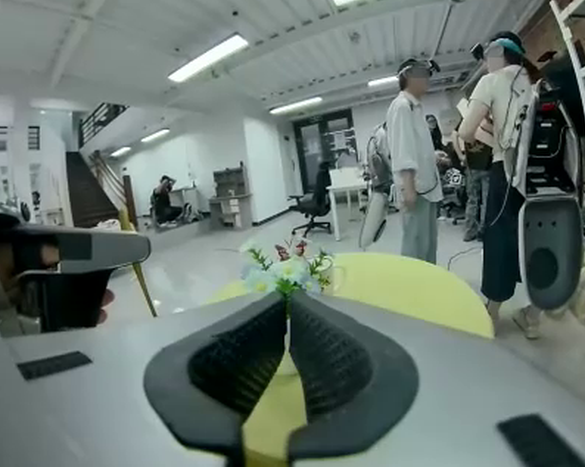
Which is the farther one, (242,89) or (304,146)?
(304,146)

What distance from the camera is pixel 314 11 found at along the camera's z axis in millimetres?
1929

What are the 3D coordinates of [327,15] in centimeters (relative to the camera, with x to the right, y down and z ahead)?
(49.5, -278.7, 202.9)

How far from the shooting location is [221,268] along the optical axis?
2.995 metres

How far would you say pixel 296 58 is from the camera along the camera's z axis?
123.71 inches

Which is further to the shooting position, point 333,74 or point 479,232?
point 333,74

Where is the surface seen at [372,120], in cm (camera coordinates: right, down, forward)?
(202.6, -275.1, 491.2)

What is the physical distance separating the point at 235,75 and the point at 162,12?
6.791 feet

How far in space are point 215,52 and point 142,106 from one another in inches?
97.47

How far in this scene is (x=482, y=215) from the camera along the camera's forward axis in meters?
2.240

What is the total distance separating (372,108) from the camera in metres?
4.827

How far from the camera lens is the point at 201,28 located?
6.437 feet

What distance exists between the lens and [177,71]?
2215mm

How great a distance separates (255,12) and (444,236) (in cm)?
370.9

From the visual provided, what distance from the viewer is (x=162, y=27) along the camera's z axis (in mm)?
1751

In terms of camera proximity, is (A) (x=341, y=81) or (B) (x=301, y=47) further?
(A) (x=341, y=81)

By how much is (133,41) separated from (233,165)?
3210 millimetres
